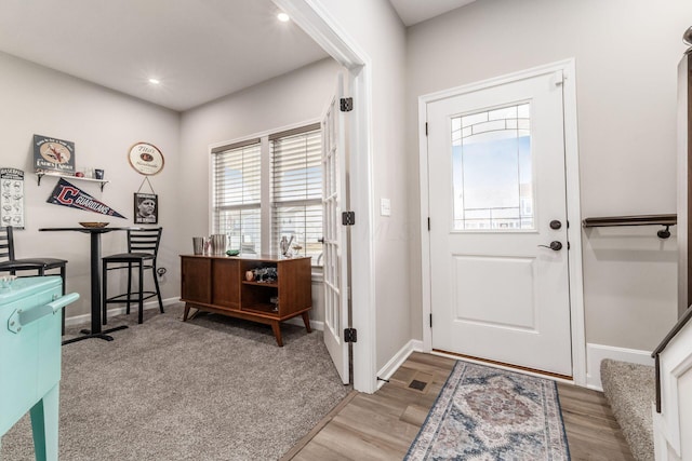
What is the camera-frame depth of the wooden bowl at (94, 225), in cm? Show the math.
Edges: (79, 224), (108, 224)
Real span across the view ≈ 29.2 cm
Span in pixels = 108 − 79 = 29 px
Focal length ≈ 300 px
Distance = focal length × real span / span in pixels = 300 × 29.2 / 29 = 302.1 cm
